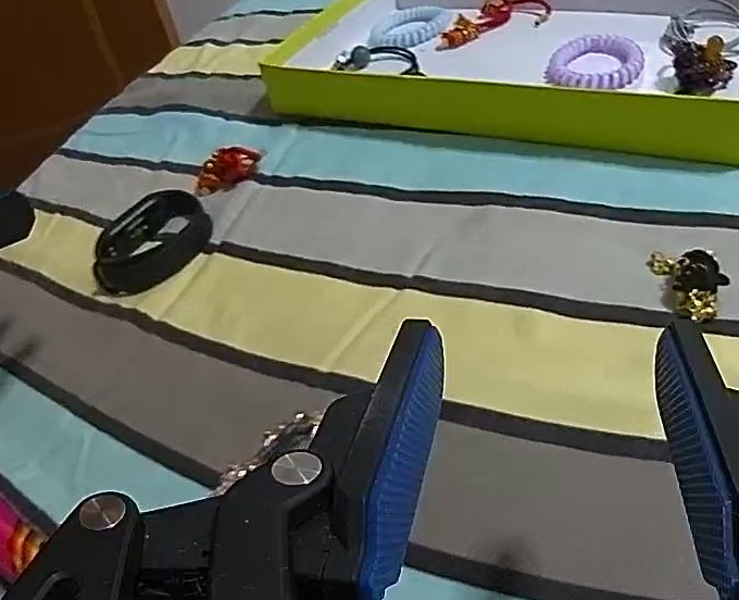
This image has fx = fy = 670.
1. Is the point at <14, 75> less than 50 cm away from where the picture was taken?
no
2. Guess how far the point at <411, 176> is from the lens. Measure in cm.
30.9 cm
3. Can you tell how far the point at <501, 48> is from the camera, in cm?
36.7 cm
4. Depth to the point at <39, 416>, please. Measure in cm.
26.8 cm
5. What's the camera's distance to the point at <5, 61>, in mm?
1205 mm
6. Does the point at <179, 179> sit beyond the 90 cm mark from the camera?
no
